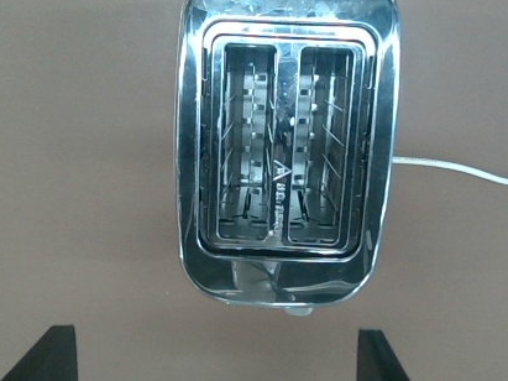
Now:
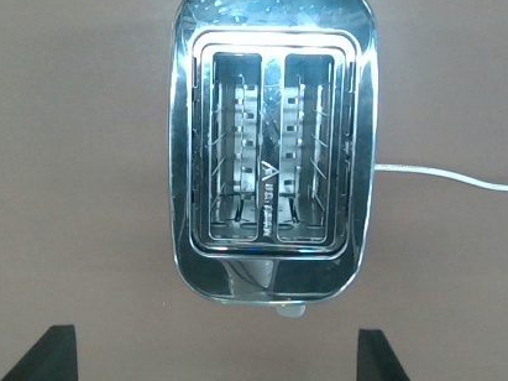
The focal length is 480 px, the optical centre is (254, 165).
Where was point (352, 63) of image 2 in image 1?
[373, 58]
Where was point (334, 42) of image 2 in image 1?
[354, 35]
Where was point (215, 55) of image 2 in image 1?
[227, 45]
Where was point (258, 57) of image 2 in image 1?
[272, 49]
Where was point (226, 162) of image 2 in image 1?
[234, 153]
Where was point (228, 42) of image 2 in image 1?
[240, 33]
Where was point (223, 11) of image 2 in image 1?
[236, 0]
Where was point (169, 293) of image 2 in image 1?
[173, 283]
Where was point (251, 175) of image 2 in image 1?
[260, 168]
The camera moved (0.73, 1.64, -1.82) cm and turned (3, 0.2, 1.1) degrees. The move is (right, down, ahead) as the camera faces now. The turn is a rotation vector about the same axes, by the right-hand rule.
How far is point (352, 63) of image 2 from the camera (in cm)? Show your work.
Match in image 1: (373, 58)
Lens distortion: small
Without the rotation = (373, 58) rotated by (-3, -0.2, -1.1) degrees = (368, 82)
Disparity in y = 82 - 63 = 19 px
Pixels from centre = 82 - 165 = -83 px
Depth = (focal length * move down - pixels from centre * move ahead) / disparity = (480 * 1.64 - (-83) * (-1.82)) / 19 = (787.2 - 151.06) / 19 = 636.14 / 19 = 33.5 cm
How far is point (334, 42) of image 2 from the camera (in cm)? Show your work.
Match in image 1: (354, 35)
Lens distortion: small
Without the rotation = (354, 35) rotated by (-3, -0.2, -1.1) degrees = (349, 60)
Disparity in y = 60 - 42 = 18 px
Pixels from centre = 60 - 165 = -105 px
Depth = (focal length * move down - pixels from centre * move ahead) / disparity = (480 * 1.64 - (-105) * (-1.82)) / 18 = (787.2 - 191.1) / 18 = 596.1 / 18 = 33.1 cm
